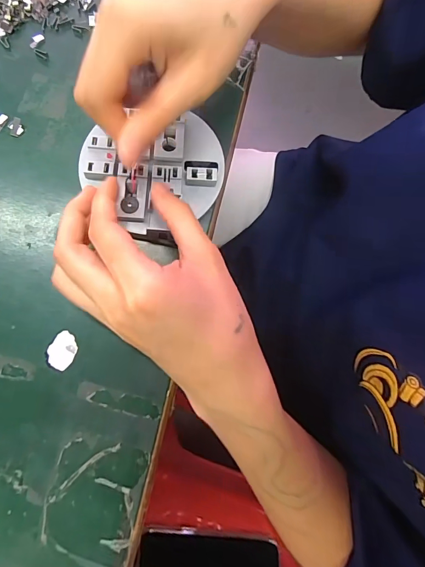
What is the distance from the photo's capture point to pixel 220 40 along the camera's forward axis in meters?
0.149

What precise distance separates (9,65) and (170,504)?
1.757ft

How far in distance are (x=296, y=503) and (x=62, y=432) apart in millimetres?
143

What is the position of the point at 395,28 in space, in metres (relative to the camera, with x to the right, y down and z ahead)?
(0.135, -0.194, 0.244)

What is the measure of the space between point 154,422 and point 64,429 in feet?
0.176

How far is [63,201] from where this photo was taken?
23.4cm

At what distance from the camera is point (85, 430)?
0.230 m

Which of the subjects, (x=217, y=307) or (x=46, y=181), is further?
(x=46, y=181)

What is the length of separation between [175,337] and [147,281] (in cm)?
3.0

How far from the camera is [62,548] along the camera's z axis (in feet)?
0.735

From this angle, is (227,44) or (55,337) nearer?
(227,44)

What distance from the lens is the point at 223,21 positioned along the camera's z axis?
5.78 inches

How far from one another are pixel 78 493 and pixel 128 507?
2.9 cm

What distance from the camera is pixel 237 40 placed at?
15.5cm

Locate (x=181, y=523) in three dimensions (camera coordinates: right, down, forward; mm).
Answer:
(-51, 262, 511)

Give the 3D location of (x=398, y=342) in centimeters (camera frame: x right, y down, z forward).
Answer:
(9.7, 2.3, 23.0)

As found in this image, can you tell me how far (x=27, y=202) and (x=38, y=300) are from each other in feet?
0.229

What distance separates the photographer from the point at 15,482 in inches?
8.67

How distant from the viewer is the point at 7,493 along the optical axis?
21.8 cm

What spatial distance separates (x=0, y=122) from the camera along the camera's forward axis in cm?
22.8
